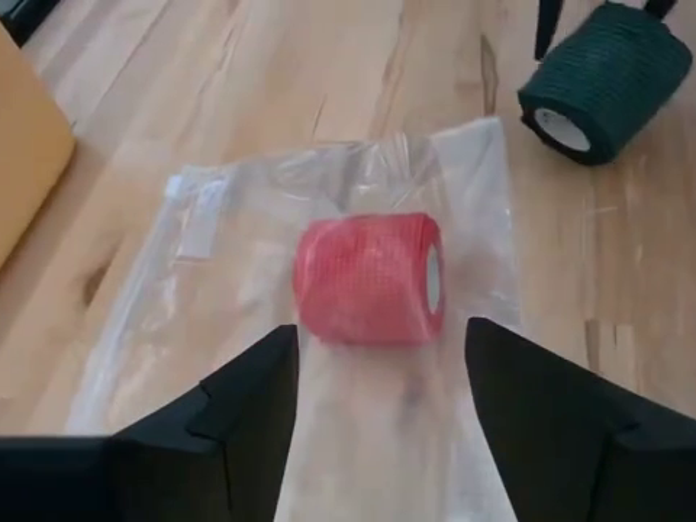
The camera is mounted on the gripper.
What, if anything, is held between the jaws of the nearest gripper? Nothing; its jaws are open
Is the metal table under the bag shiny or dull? The table looks wooden, not metal
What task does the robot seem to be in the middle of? Bagging rolls of wrap
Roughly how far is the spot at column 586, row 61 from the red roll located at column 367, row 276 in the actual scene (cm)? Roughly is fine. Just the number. 14
